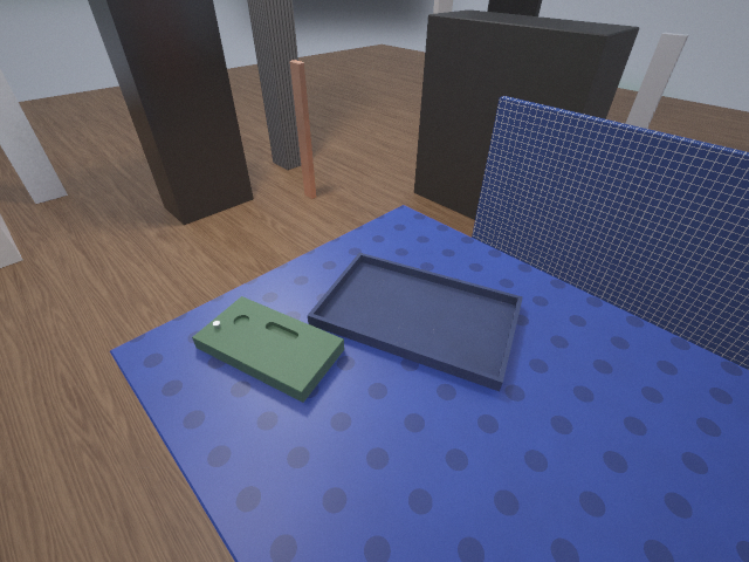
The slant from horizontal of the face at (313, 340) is 0°.
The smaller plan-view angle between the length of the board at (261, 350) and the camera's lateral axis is 28°.
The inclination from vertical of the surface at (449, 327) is 90°.
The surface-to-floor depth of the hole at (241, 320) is 0.5 centimeters.
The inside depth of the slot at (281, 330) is 0.7 centimeters.
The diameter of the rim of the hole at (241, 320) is 1.9 centimeters.
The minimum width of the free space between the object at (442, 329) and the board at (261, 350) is 1.3 centimeters.
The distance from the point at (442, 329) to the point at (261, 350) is 21.9 centimeters.
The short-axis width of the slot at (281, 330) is 1.3 centimeters.
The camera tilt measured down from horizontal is 40°.
